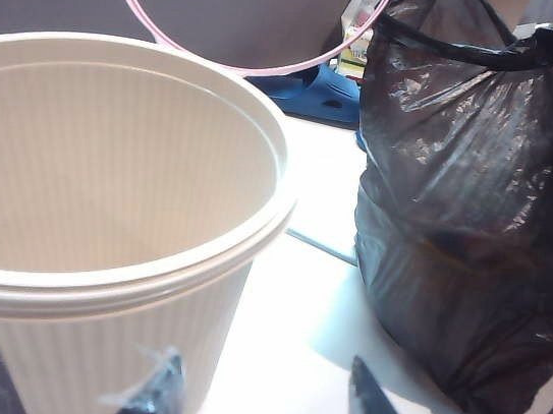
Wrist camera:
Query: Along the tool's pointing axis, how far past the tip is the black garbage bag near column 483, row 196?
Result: 26.7 centimeters
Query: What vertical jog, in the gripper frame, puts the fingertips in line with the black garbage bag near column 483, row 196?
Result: down: 11.2 centimeters
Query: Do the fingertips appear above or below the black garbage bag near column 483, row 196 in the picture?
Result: below
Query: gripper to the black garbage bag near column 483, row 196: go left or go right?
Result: right
